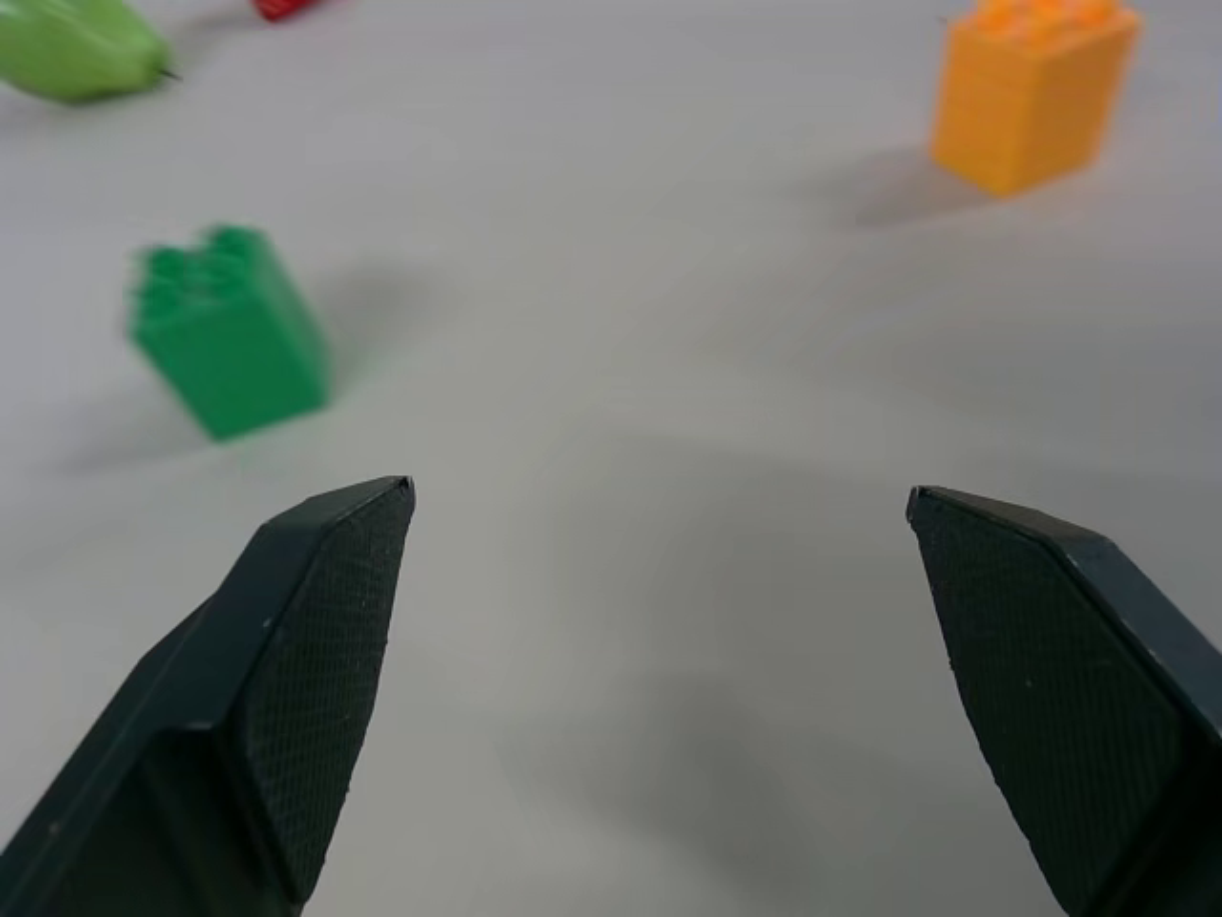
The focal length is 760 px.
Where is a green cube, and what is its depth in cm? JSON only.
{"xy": [226, 331], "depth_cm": 19.2}
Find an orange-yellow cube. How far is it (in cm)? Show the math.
Position in the image: (1032, 86)
Endpoints: (941, 80), (1114, 107)
Size in the image = √((1114 − 941)² + (107 − 80)²) = 175 px
True size ≈ 5.0 cm
Depth = focal length × true size ÷ size in the image = 760 × 5.0 ÷ 175 = 21.7 cm
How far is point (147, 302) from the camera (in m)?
0.19
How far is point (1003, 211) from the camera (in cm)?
21.7
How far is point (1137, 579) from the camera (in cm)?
7.0
